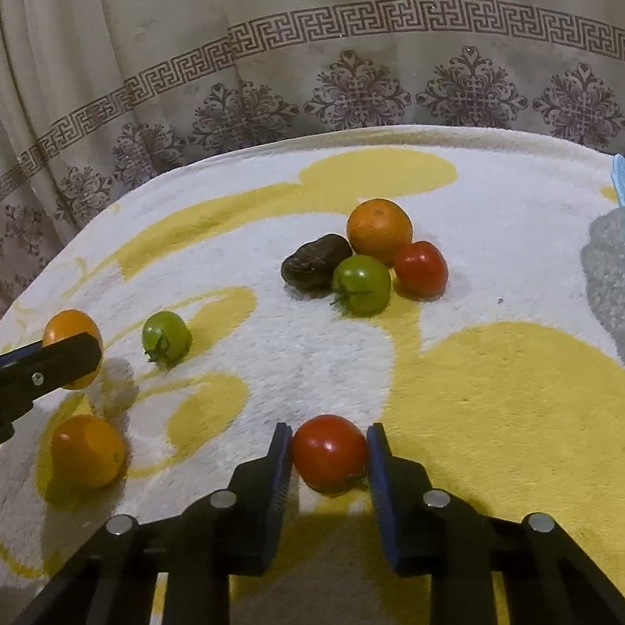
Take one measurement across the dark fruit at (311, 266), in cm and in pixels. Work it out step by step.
True size ≈ 3.7 cm
Edges: (297, 291), (332, 233)
Size in pixels = √((332 − 297)² + (291 − 233)²) = 68 px
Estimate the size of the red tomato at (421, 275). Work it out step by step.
True size ≈ 3.0 cm
Edges: (415, 241), (426, 300)
Size in pixels = √((426 − 415)² + (300 − 241)²) = 60 px
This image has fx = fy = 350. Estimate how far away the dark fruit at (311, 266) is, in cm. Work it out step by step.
Distance from the camera = focal length × true size / size in pixels = 350 × 3.7 / 68 = 19.0 cm
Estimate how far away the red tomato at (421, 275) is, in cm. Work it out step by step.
Distance from the camera = focal length × true size / size in pixels = 350 × 3.0 / 60 = 17.5 cm
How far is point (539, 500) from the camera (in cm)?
9.8
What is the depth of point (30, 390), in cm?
9.9
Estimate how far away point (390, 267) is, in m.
0.19
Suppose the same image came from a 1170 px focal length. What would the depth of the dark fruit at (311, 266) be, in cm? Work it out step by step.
Distance from the camera = focal length × true size / size in pixels = 1170 × 3.7 / 68 = 63.7 cm
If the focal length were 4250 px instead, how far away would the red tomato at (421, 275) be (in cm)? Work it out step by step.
Distance from the camera = focal length × true size / size in pixels = 4250 × 3.0 / 60 = 212.5 cm
